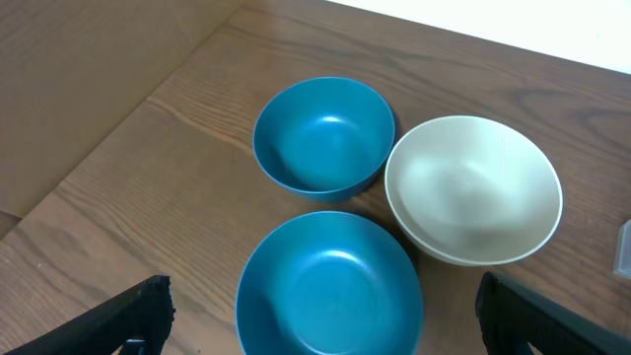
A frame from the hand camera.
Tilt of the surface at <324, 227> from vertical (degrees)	22
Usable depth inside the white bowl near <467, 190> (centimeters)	6.5
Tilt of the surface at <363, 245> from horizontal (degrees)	64
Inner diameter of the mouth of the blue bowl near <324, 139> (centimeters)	15.9
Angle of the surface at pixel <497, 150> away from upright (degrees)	16
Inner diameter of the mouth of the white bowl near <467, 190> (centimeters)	15.8
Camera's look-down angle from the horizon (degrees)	60
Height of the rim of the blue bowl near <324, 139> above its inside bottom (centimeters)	5.8
